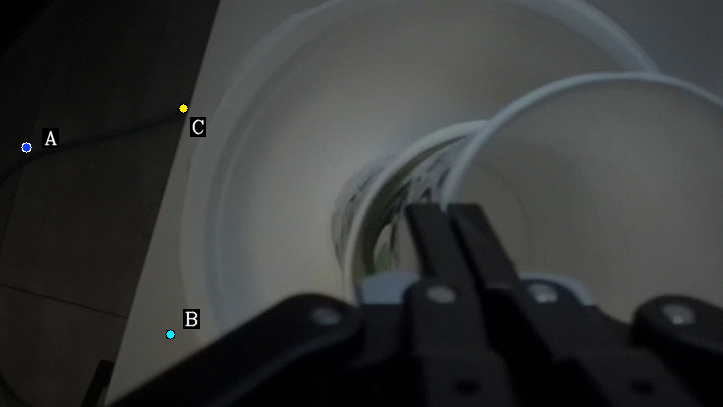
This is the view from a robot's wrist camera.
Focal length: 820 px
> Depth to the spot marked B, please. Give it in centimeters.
35.1
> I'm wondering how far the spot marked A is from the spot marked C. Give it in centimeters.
23.1
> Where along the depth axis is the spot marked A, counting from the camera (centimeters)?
113.8
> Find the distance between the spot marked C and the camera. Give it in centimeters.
116.2
